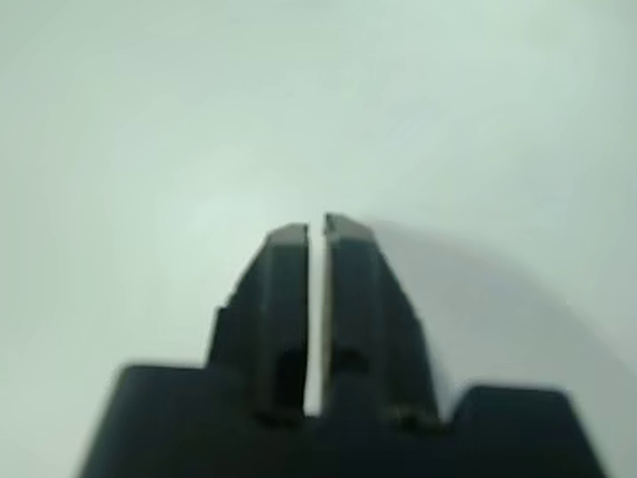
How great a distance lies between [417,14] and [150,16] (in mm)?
77

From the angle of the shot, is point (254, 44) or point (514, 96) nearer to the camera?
point (514, 96)

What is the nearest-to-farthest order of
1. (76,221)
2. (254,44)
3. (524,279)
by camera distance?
1. (524,279)
2. (254,44)
3. (76,221)

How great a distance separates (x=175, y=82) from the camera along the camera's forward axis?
0.483 feet

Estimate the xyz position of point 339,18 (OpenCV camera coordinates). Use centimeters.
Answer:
(0.5, -5.2, 12.7)

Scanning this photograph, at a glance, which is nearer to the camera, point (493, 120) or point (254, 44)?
point (493, 120)

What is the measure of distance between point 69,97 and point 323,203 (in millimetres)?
94

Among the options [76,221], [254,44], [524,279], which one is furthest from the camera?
[76,221]

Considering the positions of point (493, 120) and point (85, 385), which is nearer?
point (493, 120)

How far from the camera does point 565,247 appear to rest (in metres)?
0.104

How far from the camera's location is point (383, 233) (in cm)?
12.0

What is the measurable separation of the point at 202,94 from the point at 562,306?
103mm

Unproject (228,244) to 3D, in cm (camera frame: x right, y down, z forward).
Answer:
(-2.4, 0.1, 13.8)

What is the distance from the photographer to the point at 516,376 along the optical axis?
106 mm

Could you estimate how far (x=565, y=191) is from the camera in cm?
10.5

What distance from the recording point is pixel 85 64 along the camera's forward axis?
0.162 meters

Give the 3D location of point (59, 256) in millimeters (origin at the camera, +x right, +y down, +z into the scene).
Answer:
(-82, 6, 163)

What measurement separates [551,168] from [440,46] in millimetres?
36

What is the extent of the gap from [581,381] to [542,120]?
5.2 centimetres

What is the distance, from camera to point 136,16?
153mm

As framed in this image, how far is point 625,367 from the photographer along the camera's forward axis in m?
0.098

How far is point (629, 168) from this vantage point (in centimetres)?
10.1
